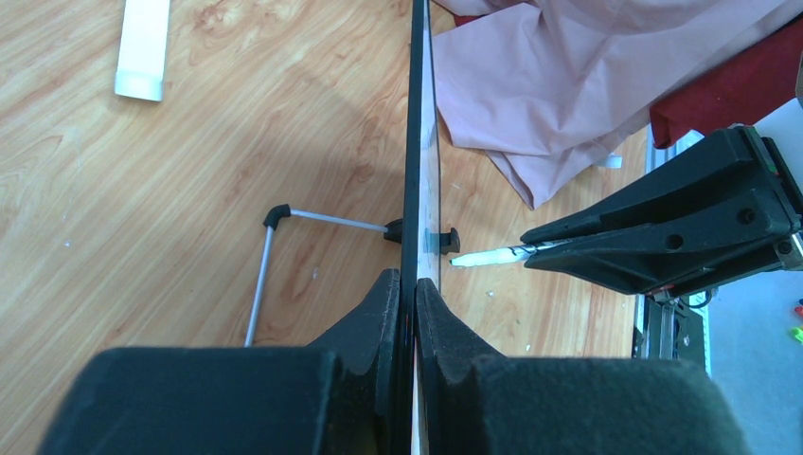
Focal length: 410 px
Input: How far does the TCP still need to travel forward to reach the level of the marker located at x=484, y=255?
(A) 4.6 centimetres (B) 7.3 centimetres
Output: B
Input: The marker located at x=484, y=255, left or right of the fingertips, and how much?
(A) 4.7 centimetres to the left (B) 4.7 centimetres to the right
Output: B
